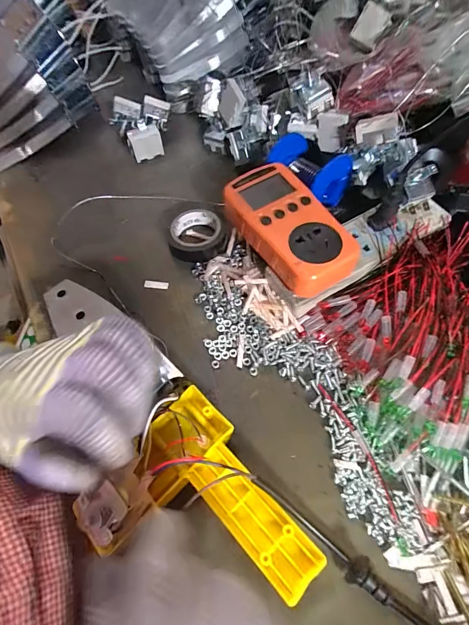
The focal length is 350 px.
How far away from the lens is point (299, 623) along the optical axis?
224 mm

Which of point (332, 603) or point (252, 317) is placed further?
point (252, 317)

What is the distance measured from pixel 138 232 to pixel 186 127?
6.04 inches

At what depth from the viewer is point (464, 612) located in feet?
0.718

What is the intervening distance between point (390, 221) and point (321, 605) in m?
0.306

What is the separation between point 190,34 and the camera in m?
0.409

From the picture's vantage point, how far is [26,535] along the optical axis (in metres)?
0.237

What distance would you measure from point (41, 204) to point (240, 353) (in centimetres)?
29.6

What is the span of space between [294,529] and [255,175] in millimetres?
284

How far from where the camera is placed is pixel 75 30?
0.383 metres

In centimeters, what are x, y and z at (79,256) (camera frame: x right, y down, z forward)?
(-16.1, -5.8, 35.9)

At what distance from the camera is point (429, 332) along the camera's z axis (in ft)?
0.888

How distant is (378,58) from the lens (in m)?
0.358

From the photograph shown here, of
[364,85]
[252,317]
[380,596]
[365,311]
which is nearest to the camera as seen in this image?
[380,596]

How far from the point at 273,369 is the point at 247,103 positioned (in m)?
0.289

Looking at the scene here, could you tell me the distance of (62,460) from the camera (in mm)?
196

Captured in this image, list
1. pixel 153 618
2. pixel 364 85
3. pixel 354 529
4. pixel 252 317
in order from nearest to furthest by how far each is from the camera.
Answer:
pixel 153 618 < pixel 354 529 < pixel 252 317 < pixel 364 85

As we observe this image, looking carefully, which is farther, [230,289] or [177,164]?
[177,164]

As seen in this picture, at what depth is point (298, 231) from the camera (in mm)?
284

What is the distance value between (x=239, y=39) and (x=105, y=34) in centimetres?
18.6

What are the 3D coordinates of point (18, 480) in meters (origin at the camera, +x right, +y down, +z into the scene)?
(-0.172, 0.133, 0.274)

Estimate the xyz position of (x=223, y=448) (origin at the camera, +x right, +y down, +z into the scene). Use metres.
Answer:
(-0.008, 0.100, 0.252)

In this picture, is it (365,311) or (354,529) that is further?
(365,311)
